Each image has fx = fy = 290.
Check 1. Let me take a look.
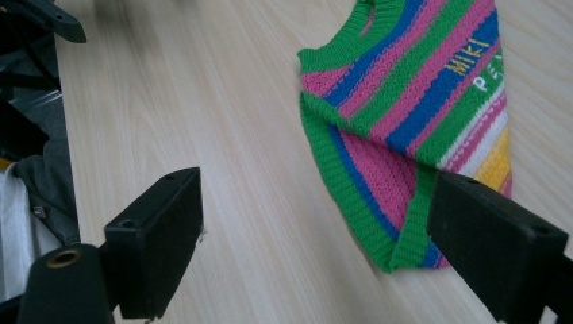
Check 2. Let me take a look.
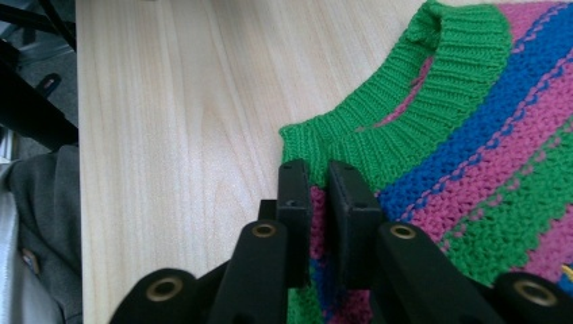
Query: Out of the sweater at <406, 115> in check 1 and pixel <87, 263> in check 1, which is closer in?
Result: pixel <87, 263> in check 1
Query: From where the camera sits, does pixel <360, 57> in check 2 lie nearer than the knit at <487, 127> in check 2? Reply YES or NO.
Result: NO
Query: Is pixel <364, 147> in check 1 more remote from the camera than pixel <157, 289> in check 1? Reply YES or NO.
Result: YES
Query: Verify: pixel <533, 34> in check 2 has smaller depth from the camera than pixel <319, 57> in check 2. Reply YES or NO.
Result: YES
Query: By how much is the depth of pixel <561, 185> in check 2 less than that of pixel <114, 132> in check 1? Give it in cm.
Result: 18.1
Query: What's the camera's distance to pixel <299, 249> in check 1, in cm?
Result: 19.0
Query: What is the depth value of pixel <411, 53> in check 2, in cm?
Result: 11.5
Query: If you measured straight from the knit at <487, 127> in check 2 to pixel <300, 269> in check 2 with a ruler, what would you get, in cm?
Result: 6.6
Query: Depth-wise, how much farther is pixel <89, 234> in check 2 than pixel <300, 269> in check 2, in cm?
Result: 5.6
